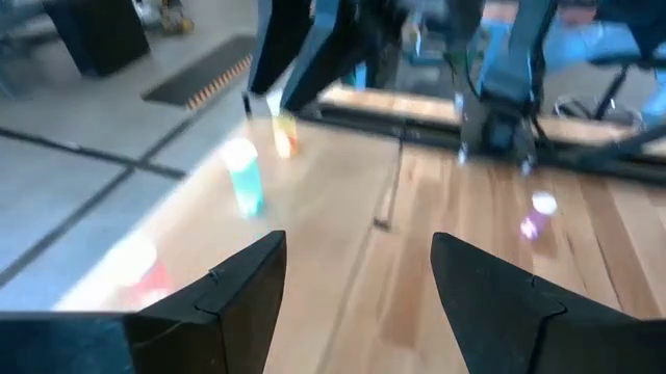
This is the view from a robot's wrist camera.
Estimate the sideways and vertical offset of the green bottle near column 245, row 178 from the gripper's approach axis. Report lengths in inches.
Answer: left 3.4 inches / down 1.2 inches
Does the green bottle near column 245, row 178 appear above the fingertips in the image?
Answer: yes
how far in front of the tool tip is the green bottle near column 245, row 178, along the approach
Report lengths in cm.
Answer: approximately 16.9 centimeters
